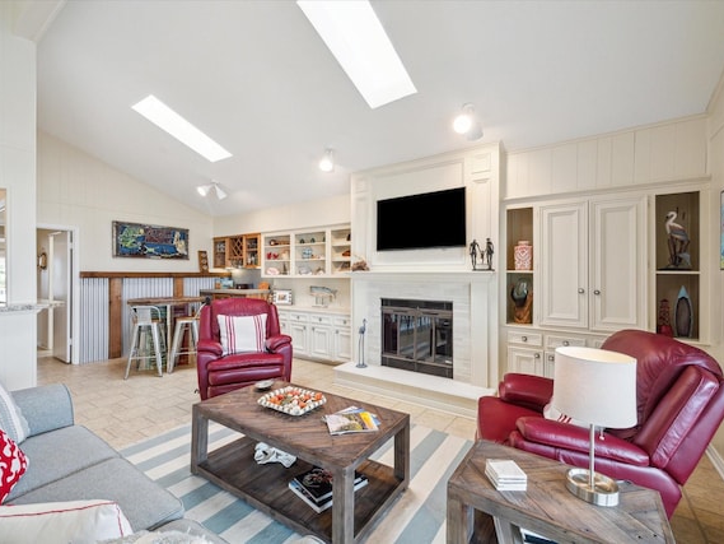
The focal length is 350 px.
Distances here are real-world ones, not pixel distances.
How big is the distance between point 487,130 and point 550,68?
2.37 feet

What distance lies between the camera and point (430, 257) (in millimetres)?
3804

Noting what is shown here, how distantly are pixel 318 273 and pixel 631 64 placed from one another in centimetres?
403

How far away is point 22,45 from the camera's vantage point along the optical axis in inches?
110

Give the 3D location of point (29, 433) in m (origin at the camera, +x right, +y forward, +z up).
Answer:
(-1.70, 1.72, -0.83)

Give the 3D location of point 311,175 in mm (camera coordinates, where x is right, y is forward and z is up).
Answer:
(-671, 4506, 1267)

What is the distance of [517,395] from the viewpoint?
7.23 ft

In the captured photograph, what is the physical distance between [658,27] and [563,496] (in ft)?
9.15

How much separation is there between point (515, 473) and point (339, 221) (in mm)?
4027

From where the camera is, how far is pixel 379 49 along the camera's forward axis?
9.86 ft

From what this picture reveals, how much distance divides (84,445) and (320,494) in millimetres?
1186

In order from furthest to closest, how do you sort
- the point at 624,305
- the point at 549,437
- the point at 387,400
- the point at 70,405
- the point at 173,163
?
the point at 173,163 > the point at 387,400 > the point at 624,305 > the point at 70,405 > the point at 549,437

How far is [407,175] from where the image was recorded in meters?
3.92

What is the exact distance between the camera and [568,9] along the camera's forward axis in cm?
219

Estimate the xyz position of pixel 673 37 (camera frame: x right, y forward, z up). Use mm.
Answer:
(2001, 2281, 1506)

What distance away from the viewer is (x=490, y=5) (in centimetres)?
222

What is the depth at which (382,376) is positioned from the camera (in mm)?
3748

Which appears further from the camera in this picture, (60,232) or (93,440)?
(60,232)

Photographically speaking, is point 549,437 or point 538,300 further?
point 538,300

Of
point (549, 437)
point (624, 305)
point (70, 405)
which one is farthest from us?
point (624, 305)

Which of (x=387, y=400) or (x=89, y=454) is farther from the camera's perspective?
(x=387, y=400)

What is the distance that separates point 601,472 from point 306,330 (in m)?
4.07

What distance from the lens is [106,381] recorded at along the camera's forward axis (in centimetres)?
403
